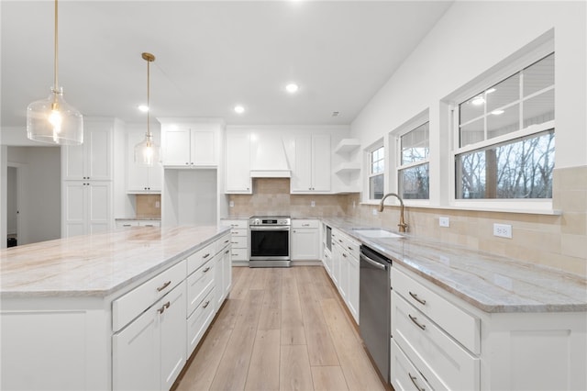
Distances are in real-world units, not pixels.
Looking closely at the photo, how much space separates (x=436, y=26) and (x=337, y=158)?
2777 mm

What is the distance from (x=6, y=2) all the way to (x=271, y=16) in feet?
6.31

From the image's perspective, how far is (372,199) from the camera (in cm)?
362

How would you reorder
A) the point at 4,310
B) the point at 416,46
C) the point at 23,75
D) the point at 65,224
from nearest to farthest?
the point at 4,310 < the point at 416,46 < the point at 23,75 < the point at 65,224

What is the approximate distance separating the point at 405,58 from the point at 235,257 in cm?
381

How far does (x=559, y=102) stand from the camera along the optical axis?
1.08 meters

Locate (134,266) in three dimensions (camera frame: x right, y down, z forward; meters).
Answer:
(-0.82, 0.36, 1.21)

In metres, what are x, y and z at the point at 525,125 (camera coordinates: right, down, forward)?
(1.30, -0.39, 1.32)

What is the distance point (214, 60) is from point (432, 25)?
6.66 feet

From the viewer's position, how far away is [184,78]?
2834 mm

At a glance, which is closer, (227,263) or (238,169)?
(227,263)

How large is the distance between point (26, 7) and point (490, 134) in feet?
11.4

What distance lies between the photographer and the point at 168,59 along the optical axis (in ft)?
7.98

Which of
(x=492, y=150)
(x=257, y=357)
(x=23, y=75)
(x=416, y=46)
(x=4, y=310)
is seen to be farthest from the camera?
(x=23, y=75)

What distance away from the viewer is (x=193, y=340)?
1764 millimetres

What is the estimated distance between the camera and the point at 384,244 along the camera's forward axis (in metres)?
1.75

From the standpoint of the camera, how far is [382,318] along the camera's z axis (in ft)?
5.07

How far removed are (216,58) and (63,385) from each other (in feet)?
8.60

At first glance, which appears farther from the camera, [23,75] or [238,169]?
[238,169]

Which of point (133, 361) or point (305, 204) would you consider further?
point (305, 204)

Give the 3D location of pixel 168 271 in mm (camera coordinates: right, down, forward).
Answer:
(-740, 447, 1396)

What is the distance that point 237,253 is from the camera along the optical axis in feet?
14.0

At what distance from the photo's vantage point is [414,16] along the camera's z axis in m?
1.85
